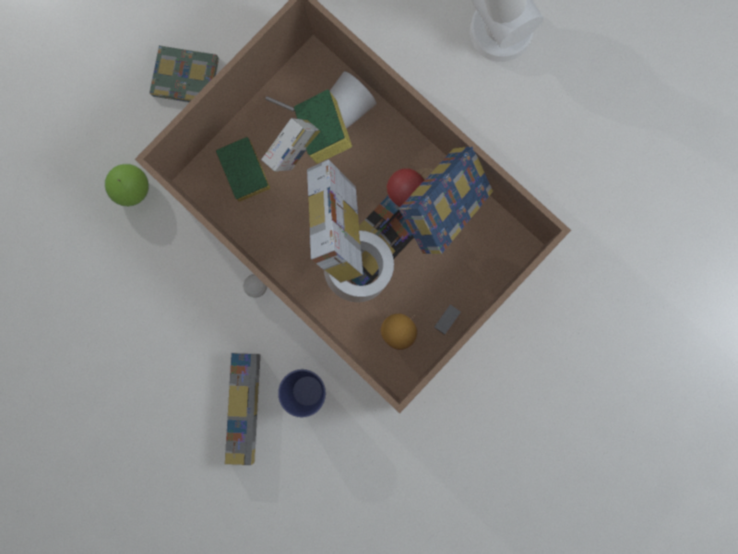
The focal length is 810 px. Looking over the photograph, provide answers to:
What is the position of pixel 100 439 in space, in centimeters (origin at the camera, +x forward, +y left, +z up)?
(145.5, 48.6, -29.2)

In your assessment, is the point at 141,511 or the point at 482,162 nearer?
the point at 482,162

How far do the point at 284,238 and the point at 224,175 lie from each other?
0.163 m

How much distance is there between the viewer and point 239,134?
1.496 metres

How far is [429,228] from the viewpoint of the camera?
123.5cm

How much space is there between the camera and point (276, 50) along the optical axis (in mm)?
1426

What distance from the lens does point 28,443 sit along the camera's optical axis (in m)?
1.460

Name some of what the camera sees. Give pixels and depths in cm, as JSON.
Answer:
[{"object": "cup", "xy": [302, 393], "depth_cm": 144.4}, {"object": "sponge", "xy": [327, 124], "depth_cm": 136.0}, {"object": "block", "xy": [446, 319], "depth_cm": 141.7}, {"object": "box", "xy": [290, 145], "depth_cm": 129.9}]

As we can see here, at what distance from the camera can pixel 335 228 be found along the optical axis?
121.9 centimetres

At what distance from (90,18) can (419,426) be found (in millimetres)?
983

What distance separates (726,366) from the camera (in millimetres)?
1421

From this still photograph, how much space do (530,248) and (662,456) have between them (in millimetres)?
430

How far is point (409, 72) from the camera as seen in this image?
1.496 metres

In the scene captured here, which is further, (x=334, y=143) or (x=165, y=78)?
(x=165, y=78)

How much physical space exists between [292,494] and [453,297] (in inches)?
17.80

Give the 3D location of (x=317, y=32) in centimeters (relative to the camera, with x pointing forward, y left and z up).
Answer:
(147.0, 9.3, 44.5)

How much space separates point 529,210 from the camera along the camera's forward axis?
1.336 m
